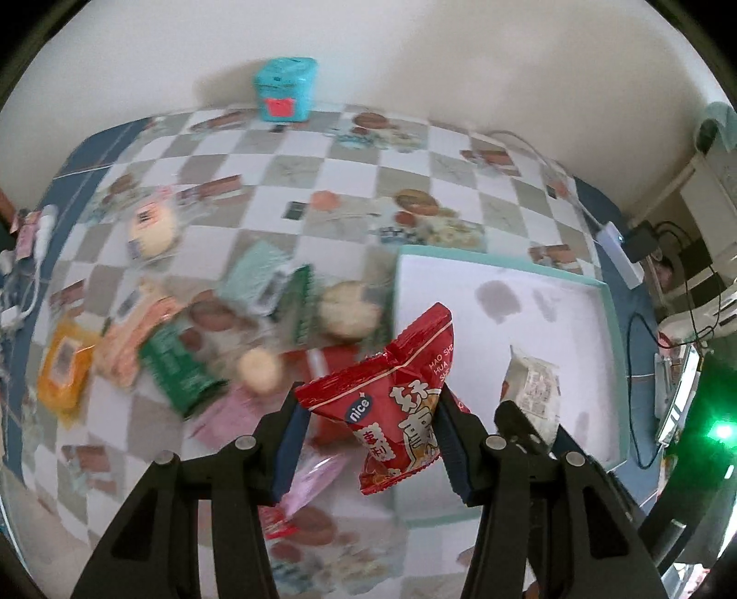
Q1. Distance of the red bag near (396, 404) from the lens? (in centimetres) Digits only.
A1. 10.7

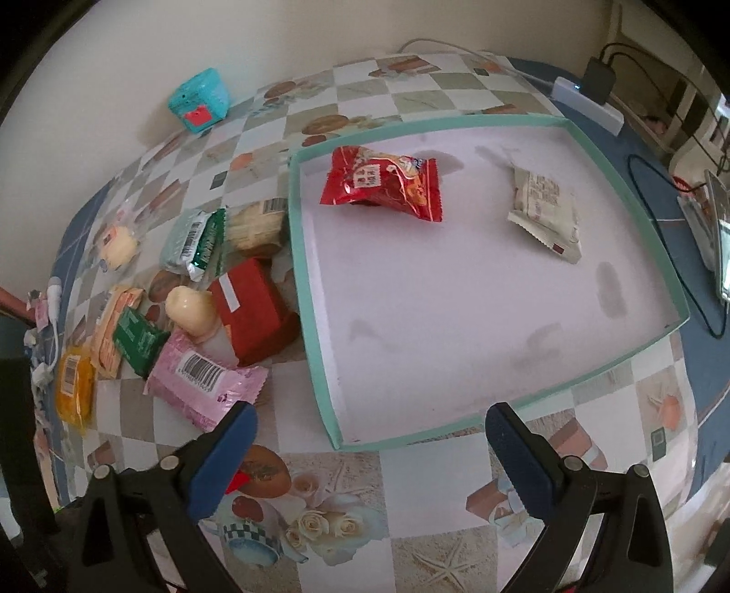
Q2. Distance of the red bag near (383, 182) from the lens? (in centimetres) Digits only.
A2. 16.8

